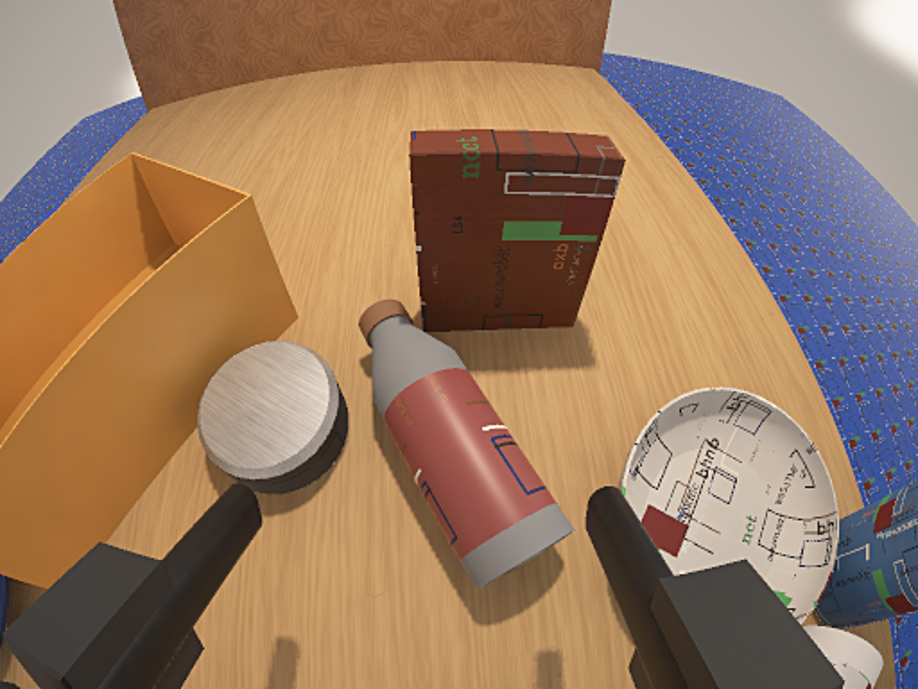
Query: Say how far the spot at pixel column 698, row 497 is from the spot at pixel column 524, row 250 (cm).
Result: 17.2cm
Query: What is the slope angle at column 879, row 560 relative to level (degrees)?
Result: 90°
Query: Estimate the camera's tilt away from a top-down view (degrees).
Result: 36°
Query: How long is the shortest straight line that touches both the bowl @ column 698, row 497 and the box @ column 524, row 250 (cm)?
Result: 8.6cm
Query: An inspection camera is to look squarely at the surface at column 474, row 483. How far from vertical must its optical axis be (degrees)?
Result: 15°
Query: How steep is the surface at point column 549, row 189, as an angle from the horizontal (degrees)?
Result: 90°
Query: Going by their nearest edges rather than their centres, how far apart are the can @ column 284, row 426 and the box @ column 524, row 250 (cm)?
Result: 6.6cm
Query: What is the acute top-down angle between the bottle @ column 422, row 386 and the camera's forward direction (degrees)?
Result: 30°
